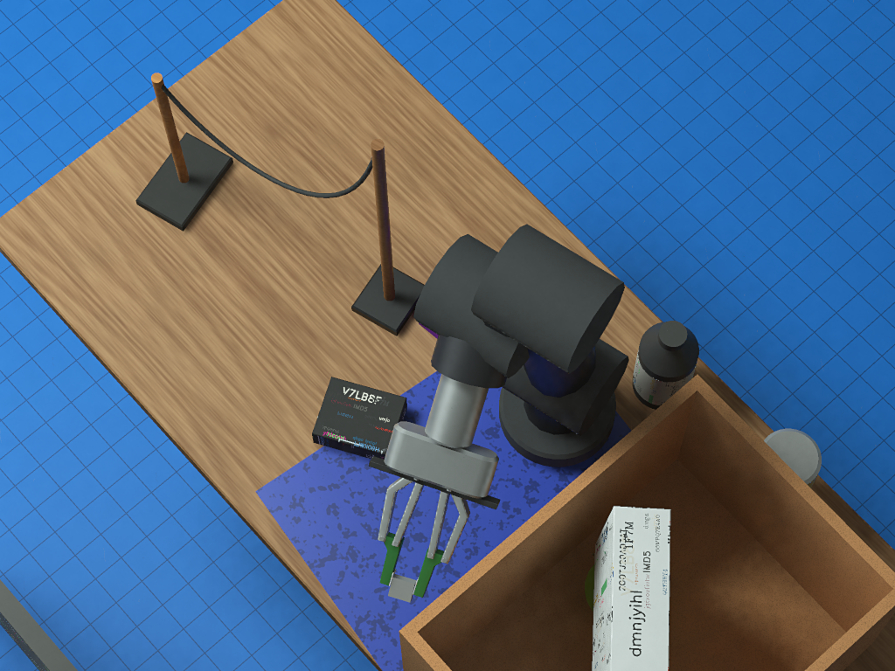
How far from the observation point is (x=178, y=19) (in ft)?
11.67

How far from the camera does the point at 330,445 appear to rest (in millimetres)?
2387

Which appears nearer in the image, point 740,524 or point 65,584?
point 740,524

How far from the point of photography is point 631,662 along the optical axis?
206.0 cm

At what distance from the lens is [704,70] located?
3515 mm

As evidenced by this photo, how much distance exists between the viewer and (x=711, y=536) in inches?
92.63

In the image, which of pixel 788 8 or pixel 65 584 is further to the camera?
pixel 788 8

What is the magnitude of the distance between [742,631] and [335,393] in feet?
1.68

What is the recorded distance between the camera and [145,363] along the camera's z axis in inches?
95.86

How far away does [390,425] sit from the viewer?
237.2 centimetres

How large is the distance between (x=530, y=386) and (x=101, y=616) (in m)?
1.16

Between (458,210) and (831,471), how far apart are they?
39.67 inches

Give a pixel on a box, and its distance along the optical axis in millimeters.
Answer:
[357, 418], 2375 millimeters

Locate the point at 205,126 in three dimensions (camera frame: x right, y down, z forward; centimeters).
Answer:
(-28.4, -24.6, 254.6)

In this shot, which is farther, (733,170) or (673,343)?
(733,170)

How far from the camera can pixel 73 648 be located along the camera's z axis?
3.17 meters

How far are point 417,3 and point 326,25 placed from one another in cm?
99.1

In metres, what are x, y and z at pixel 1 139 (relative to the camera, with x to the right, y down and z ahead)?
(-0.716, -0.315, 3.477)
